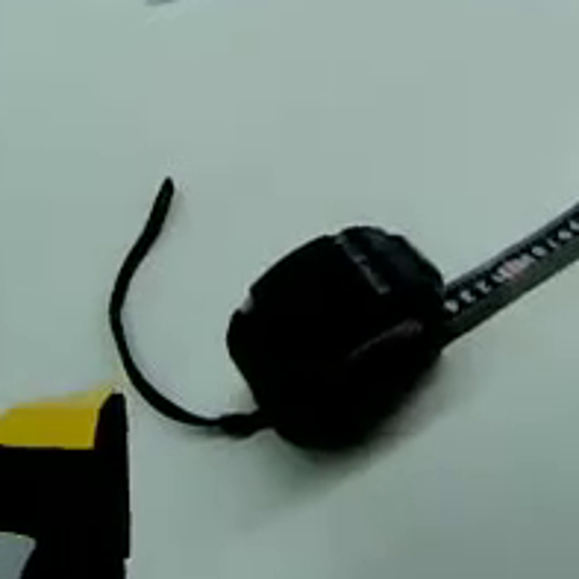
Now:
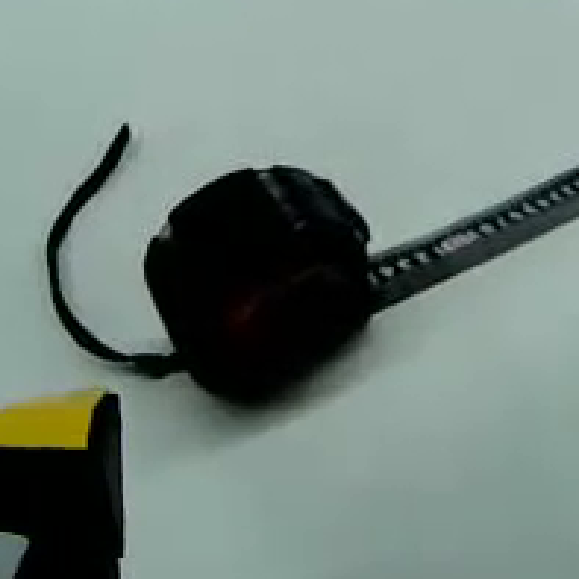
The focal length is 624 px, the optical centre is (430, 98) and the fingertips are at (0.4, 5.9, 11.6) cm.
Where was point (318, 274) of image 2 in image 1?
[398, 332]
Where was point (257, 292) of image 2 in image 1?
[338, 351]
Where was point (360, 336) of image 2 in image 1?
[431, 373]
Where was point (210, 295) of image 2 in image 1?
[290, 356]
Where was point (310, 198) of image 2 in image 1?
[387, 259]
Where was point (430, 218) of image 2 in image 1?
[487, 250]
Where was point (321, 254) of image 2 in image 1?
[401, 312]
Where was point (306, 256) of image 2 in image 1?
[387, 316]
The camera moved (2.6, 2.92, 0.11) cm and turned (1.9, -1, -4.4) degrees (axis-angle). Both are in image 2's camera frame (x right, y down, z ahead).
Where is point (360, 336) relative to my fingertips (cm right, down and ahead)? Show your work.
In image 1: (431, 373)
Lens distortion: too large to triangulate
Depth by eye ≈ 26.5 cm
Right of the camera ≈ -3.2 cm
Down from the camera ≈ 10.7 cm
From the fingertips = (right, down, depth) - fingertips = (-3.2, 10.7, 26.5) - (0.4, 5.9, 11.6) = (-3.6, 4.8, 14.9) cm
Between the fingers? no
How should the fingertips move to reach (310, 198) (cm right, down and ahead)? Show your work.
In image 1: (387, 259)
Lens distortion: small
With the camera's turn undone = (387, 259) rotated by (-1.9, 1, 4.4) degrees = (384, 278)
Disparity in y = 278 - 198 = 80 px
Pixels from centre = 278 - 98 = 180 px
Depth = (focal length · move down - pixels from centre · move ahead) / disparity = (624 · 2.92 - 180 · 0.11) / 80 = (1822.08 - 19.8) / 80 = 1802.28 / 80 = 22.5 cm
Right of the camera = (x - centre x) · depth / focal length = (310 - 430) · 22.5 / 624 = -4.3 cm
Down from the camera = (y - centre y) · depth / focal length = (198 - 98) · 22.5 / 624 = 3.6 cm
From the fingertips = (right, down, depth) - fingertips = (-4.3, 3.6, 22.5) - (0.4, 5.9, 11.6) = (-4.7, -2.3, 10.9) cm
Between the fingers? no
